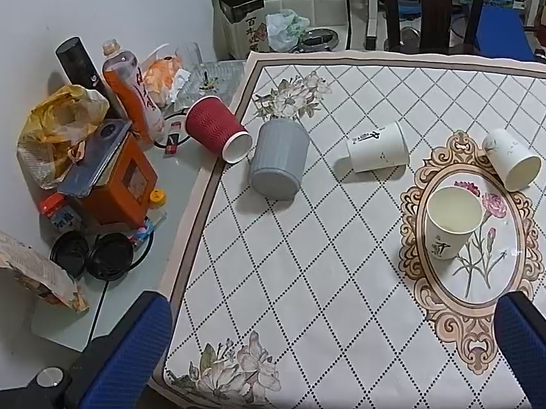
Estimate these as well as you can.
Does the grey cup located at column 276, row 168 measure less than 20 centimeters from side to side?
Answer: Yes
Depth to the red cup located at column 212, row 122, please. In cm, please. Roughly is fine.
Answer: About 64 centimeters
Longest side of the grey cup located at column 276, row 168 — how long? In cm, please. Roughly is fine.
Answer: About 13 centimeters
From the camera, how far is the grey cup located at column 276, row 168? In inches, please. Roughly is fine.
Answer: About 22 inches
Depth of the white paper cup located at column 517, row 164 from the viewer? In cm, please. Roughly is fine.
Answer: About 54 centimeters
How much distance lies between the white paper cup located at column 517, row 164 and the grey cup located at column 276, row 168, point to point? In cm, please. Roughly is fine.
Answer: About 36 centimeters
